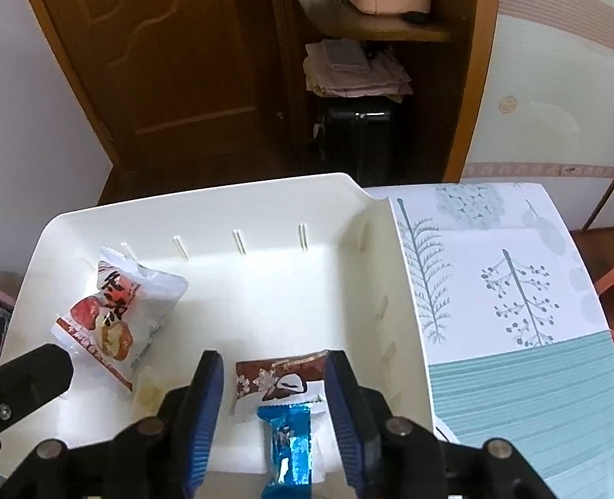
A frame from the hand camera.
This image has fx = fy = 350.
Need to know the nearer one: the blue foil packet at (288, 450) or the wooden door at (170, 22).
the blue foil packet
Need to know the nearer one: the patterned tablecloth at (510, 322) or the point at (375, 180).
the patterned tablecloth at (510, 322)
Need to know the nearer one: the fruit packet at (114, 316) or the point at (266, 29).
the fruit packet at (114, 316)
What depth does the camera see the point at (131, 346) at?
It's roughly 24.5 cm from the lens.
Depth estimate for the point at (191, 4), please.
92.1 cm or so.
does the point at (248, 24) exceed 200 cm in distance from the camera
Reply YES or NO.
NO
